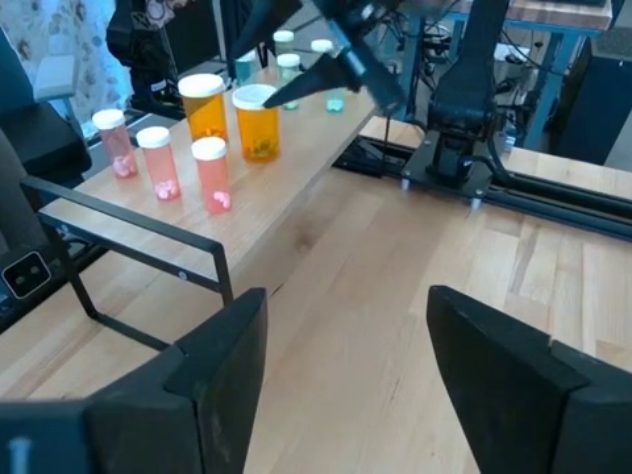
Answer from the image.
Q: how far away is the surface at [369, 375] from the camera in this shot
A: It's about 41.3 centimeters away.
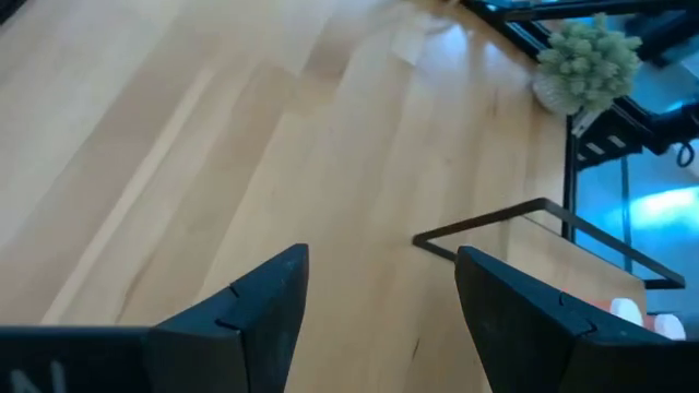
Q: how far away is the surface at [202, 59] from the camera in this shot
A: It's about 40.5 centimeters away.
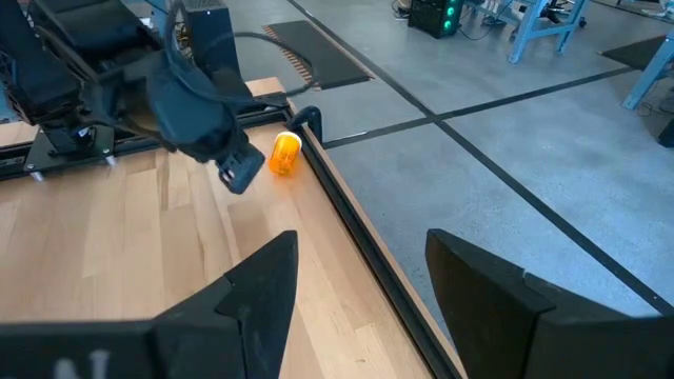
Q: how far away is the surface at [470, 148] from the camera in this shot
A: It's about 193.7 centimeters away.
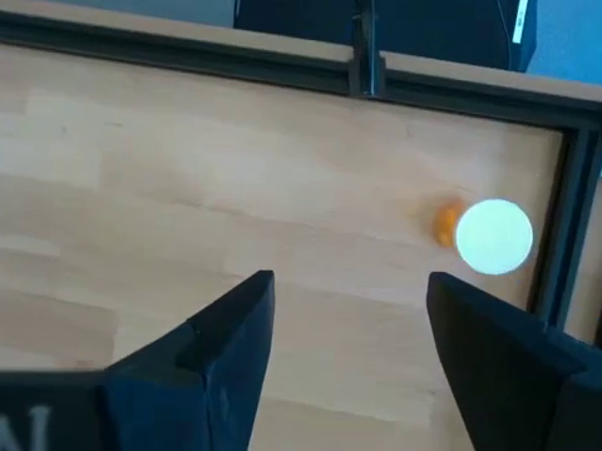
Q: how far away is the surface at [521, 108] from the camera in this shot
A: It's about 27.8 centimeters away.
